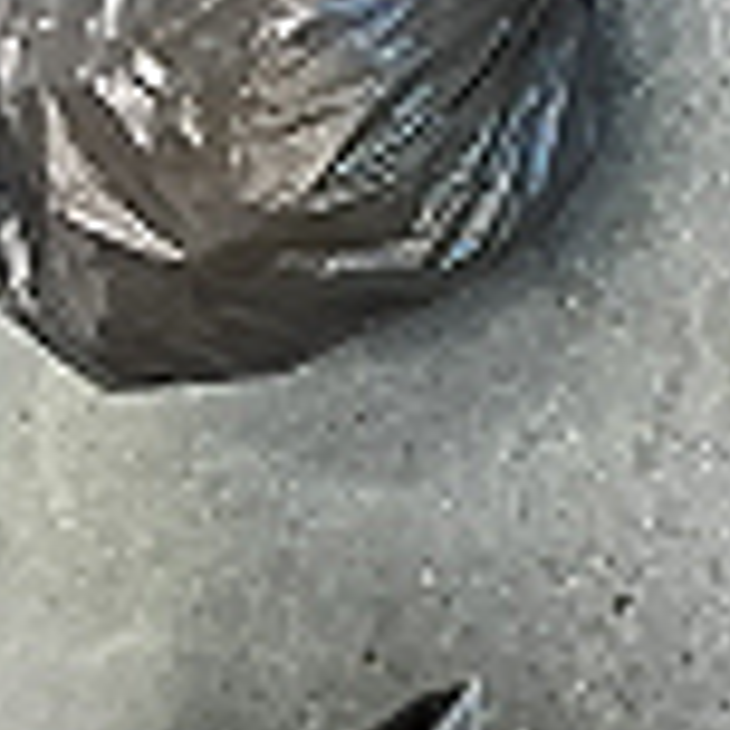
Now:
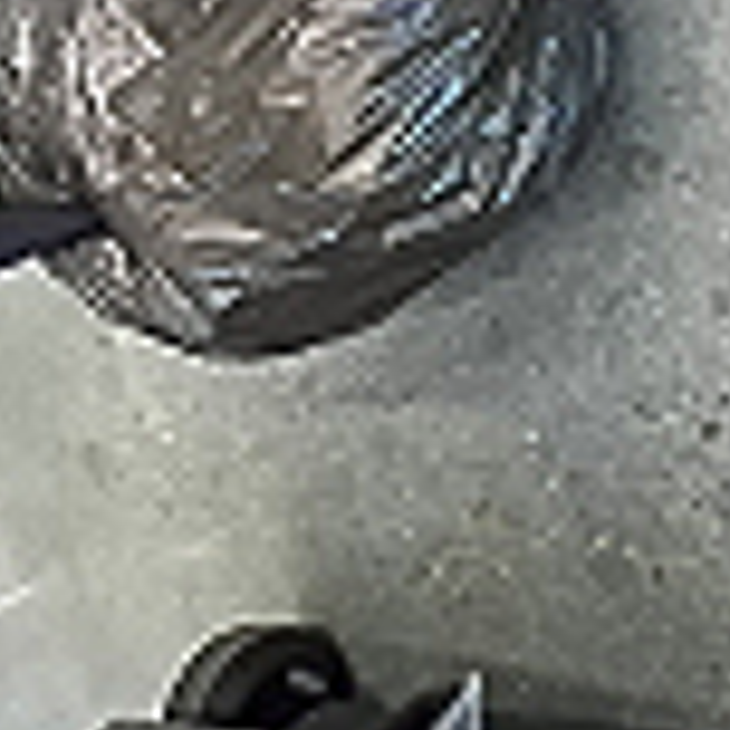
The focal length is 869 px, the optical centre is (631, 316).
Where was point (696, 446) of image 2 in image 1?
[602, 618]
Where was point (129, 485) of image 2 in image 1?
[22, 571]
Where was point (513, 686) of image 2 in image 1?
out of view
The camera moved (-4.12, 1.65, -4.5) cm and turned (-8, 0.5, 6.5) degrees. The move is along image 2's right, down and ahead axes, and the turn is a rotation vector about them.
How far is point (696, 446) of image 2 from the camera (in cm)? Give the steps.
Match in image 1: (602, 618)
Lens distortion: small
Corrected for the turn = (602, 618) rotated by (8, -0.5, -6.5) degrees = (622, 489)
Disparity in x = 622 - 696 = -74 px
Pixels from centre = 622 - 631 = -9 px
Depth = (focal length * move right - pixels from centre * move ahead) / disparity = (869 * (-4.12) - (-9) * (-4.5)) / (-74) = (-3580.28 - 40.5) / (-74) = -3620.78 / (-74) = 48.9 cm
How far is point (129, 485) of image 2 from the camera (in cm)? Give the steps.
Match in image 1: (22, 571)
Lens distortion: small
Corrected for the turn = (22, 571) rotated by (8, -0.5, -6.5) degrees = (58, 510)
Disparity in x = 58 - 129 = -71 px
Pixels from centre = 58 - 631 = -573 px
Depth = (focal length * move right - pixels from centre * move ahead) / disparity = (869 * (-4.12) - (-573) * (-4.5)) / (-71) = (-3580.28 - 2578.5) / (-71) = -6158.78 / (-71) = 86.7 cm
